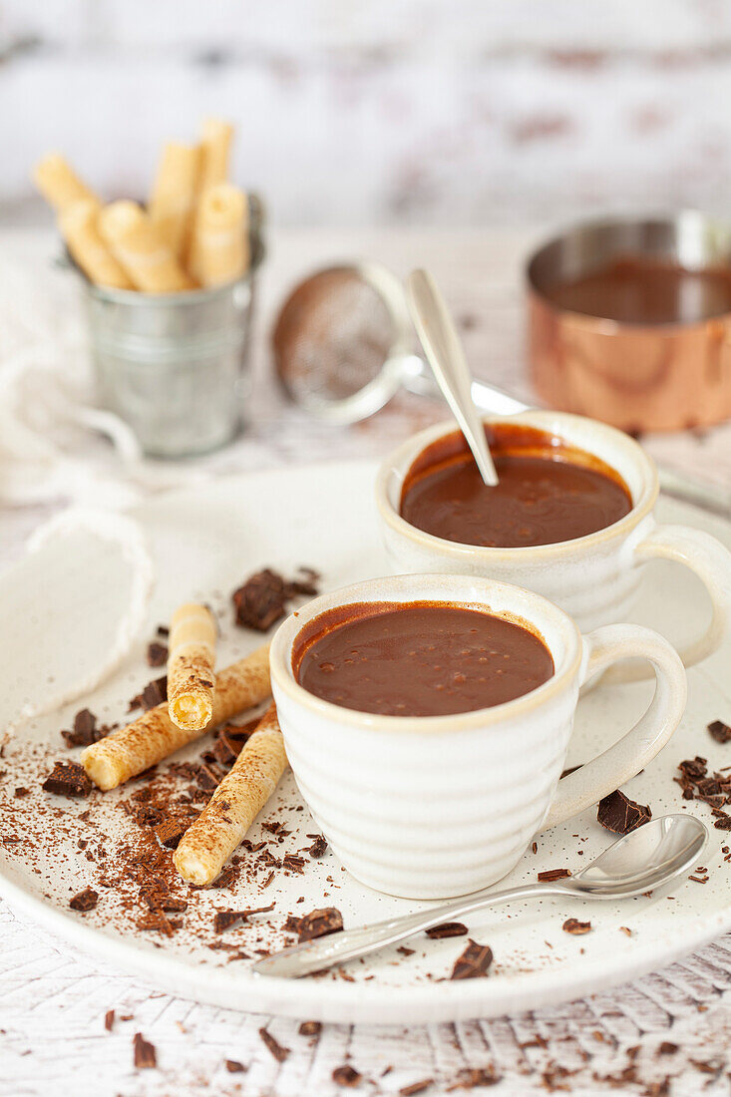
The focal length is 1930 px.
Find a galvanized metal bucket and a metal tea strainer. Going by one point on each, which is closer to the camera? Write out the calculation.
Galvanized metal bucket: at (177, 358), depth ≈ 71.9 cm
Metal tea strainer: at (381, 358), depth ≈ 79.4 cm
Compare the depths: 71.9 < 79.4
Closer to the camera: galvanized metal bucket
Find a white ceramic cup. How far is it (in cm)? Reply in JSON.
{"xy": [462, 759], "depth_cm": 45.4}
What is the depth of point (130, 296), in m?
0.700
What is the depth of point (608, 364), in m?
0.723
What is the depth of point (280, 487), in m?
0.664
